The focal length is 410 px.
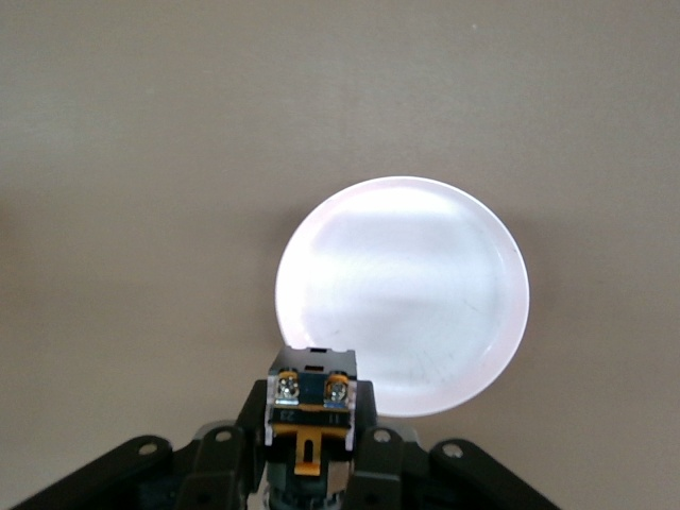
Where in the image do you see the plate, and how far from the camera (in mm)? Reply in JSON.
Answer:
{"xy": [409, 287], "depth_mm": 314}

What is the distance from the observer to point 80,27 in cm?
30.9

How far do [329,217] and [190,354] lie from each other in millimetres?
176

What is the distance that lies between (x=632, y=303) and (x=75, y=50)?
46.1 centimetres

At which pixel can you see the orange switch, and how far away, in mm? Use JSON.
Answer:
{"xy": [310, 407], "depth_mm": 127}

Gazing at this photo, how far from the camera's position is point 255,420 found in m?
0.13

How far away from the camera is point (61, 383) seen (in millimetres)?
380

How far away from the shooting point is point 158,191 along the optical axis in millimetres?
328

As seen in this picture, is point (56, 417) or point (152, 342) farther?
point (56, 417)

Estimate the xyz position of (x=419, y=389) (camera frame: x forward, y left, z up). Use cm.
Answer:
(32.7, -6.1, -10.6)

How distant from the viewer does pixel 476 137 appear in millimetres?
290

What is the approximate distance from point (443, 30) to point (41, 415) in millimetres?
484

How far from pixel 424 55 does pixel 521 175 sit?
10.8cm

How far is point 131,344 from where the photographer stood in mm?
362

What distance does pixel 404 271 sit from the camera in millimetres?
312

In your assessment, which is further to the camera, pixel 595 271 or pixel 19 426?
pixel 19 426

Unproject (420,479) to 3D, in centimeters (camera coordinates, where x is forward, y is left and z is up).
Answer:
(10.6, -2.0, -5.8)

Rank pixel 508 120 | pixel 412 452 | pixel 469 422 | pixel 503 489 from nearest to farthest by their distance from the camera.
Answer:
pixel 503 489 < pixel 412 452 < pixel 508 120 < pixel 469 422

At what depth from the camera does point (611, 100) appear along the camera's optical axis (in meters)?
0.27
